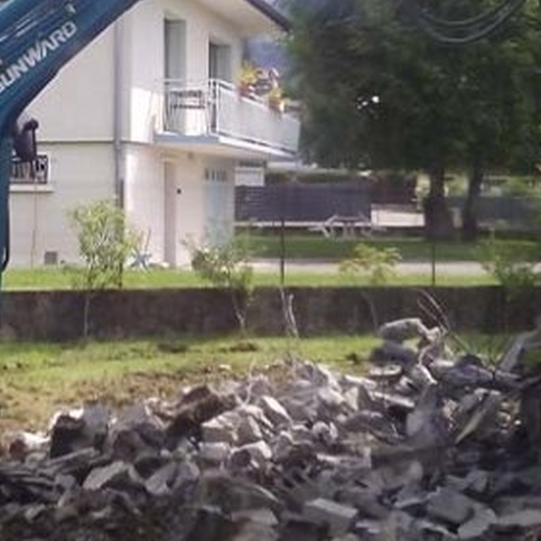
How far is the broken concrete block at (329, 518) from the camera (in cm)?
632.4
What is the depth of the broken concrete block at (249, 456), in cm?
744.7
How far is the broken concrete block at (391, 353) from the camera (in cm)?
988.3
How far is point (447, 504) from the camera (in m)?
6.42
